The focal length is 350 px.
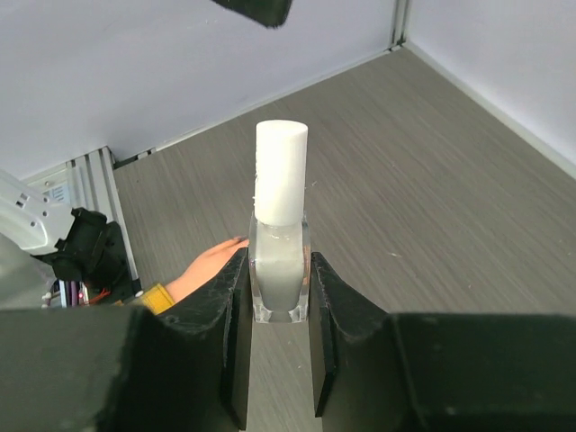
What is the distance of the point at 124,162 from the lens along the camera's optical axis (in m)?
0.750

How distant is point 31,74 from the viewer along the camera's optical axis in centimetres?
59.8

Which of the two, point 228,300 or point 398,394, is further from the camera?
point 228,300

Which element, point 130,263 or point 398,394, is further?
point 130,263

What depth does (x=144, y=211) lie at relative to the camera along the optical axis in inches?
25.37

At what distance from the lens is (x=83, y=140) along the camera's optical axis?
2.376ft

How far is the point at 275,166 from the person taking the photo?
106mm

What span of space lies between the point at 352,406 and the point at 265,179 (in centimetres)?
6.7

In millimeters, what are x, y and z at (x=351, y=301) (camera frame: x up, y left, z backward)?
(-22, -16, -89)

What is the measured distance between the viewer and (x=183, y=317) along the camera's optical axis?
0.076 meters

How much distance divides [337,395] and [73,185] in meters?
0.779

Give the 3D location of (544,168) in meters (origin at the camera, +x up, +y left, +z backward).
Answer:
(0.078, -0.428, -0.584)

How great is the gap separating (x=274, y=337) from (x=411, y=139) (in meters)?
0.429

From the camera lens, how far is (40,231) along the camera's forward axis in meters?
0.421

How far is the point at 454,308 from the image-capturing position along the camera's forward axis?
18.95 inches

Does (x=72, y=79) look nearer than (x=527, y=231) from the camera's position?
No

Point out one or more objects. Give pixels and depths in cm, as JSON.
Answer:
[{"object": "small nail-polish bottle", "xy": [280, 270], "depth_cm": 11.4}]

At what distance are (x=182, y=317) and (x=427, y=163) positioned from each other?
24.33 inches
